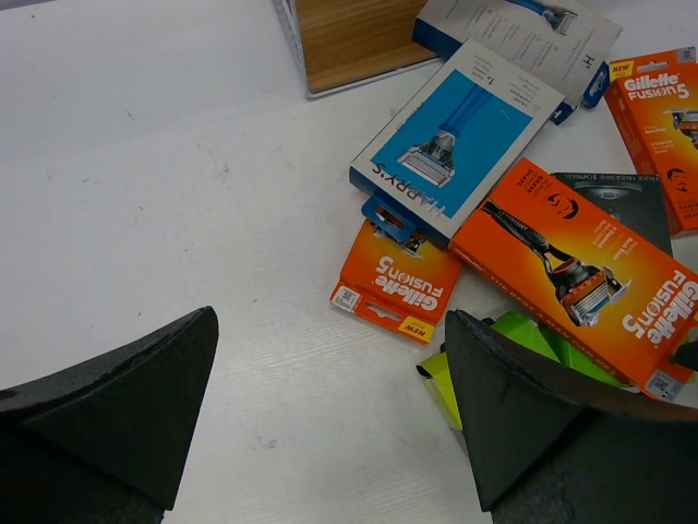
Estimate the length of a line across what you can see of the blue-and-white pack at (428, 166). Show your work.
Actual size: about 20.6 cm
Opposite edges: (381, 226), (511, 64)
Size in pixels = sqrt((511 - 381)^2 + (226 - 64)^2) = 208 px
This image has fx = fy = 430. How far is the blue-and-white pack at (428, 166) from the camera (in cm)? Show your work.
Depth = focal length * actual size / size in pixels = 430 * 20.6 / 208 = 42.6 cm
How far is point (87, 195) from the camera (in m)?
0.45
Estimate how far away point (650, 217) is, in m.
0.37
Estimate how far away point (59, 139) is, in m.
0.47
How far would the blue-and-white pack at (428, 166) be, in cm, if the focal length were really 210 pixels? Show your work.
Depth = focal length * actual size / size in pixels = 210 * 20.6 / 208 = 20.8 cm
